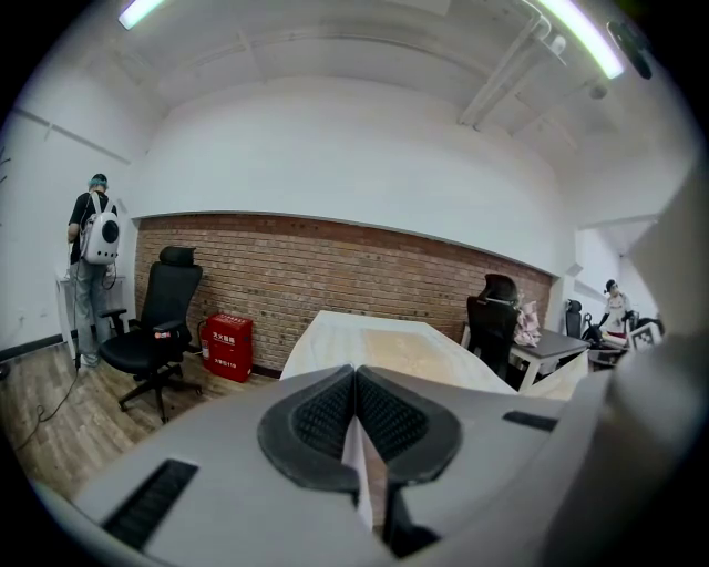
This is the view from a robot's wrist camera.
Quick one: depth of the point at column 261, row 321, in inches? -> That's 56.1 inches.
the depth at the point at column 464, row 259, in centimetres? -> Looks like 148.5 centimetres.
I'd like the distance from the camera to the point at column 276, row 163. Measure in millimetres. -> The camera is 1172 millimetres from the point at column 276, row 163.
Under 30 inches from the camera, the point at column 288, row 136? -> No.
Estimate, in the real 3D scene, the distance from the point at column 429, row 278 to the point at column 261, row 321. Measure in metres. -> Around 1.617 metres, point to point.
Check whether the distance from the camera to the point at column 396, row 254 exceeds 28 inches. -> Yes.
